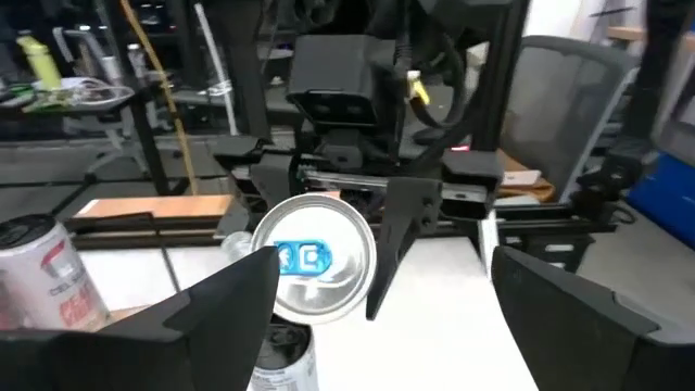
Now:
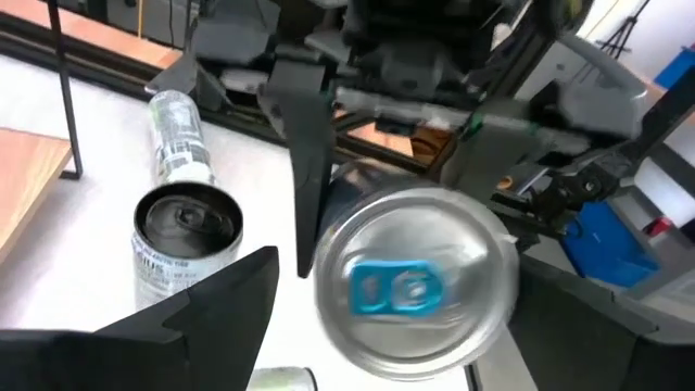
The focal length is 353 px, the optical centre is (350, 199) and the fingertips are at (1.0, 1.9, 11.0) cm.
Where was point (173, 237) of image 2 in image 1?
[269, 355]
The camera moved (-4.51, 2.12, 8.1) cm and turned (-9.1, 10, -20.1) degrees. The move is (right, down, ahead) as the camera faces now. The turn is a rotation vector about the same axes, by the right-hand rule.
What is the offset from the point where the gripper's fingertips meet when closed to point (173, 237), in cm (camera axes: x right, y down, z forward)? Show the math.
Same point in image 1: (269, 355)
Lens distortion: small, but there's too little parallax to triangulate reliably
Depth ~ 17.6 cm
Right of the camera = (x - centre x) * depth / focal length = (173 - 350) * 17.6 / 353 = -8.8 cm
Down from the camera = (y - centre y) * depth / focal length = (237 - 199) * 17.6 / 353 = 1.9 cm
From the fingertips = (right, down, depth) - fingertips = (-8.8, 1.9, 17.6) - (1.0, 1.9, 11.0) = (-9.8, 0.0, 6.6) cm
Would closing now pinch that exact spot? no
